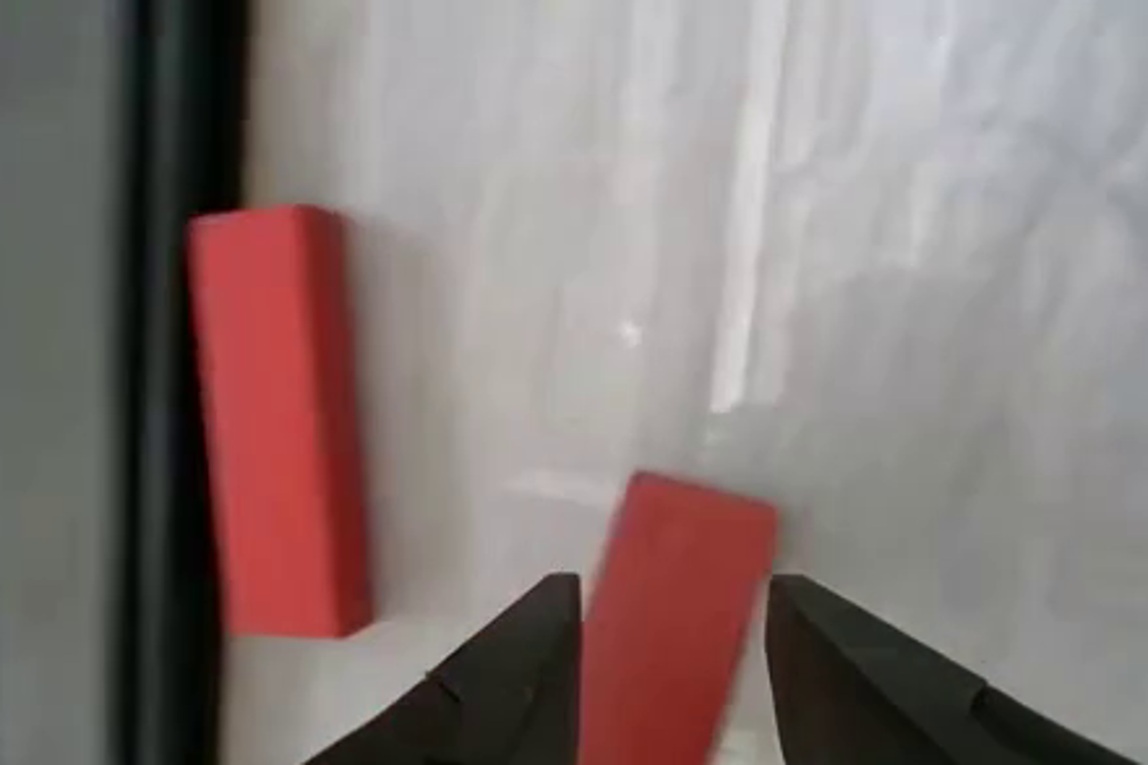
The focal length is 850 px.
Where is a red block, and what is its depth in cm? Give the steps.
Position in the image: (270, 298)
Endpoints: (263, 209), (300, 635)
Apparent size = √((300 − 263)² + (635 − 209)²) = 428 px
Real size ≈ 8.7 cm
Distance from the camera = focal length × real size / apparent size = 850 × 8.7 / 428 = 17.3 cm
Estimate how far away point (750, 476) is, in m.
0.16
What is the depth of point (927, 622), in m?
0.15
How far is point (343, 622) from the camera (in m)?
0.18
